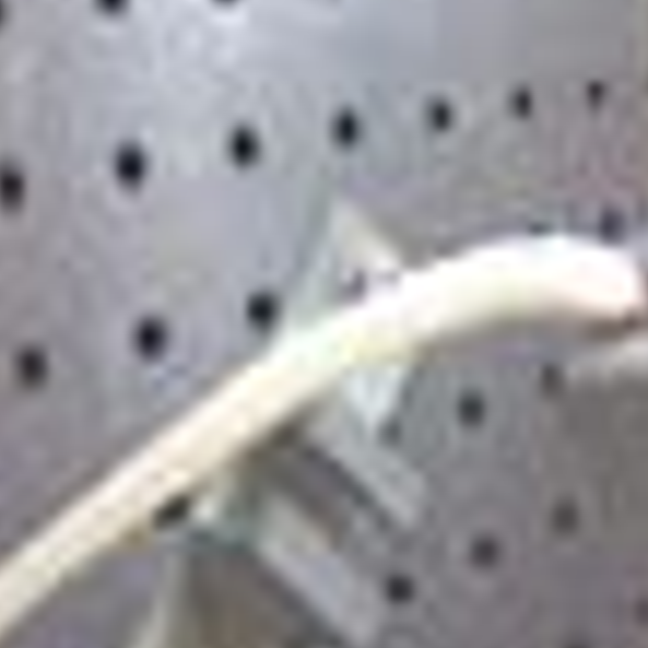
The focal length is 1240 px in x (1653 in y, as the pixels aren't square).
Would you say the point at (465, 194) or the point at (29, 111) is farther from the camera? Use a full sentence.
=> Out of the point at (465, 194) and the point at (29, 111), the one further from the camera is the point at (465, 194).
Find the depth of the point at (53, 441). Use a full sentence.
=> Relative to the camera, the point at (53, 441) sits at a depth of 22.3 centimetres.
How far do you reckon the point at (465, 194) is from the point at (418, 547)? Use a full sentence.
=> A straight line from the point at (465, 194) to the point at (418, 547) would be 6.0 centimetres long.
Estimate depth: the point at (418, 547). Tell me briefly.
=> The depth of the point at (418, 547) is 26.6 centimetres.
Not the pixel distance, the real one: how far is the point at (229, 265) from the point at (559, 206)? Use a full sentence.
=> Measured point to point, the point at (229, 265) and the point at (559, 206) are 8.9 centimetres apart.
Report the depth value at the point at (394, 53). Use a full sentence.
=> In camera coordinates, the point at (394, 53) has a depth of 26.5 centimetres.
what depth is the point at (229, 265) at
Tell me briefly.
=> The scene depth at the point at (229, 265) is 24.3 centimetres.
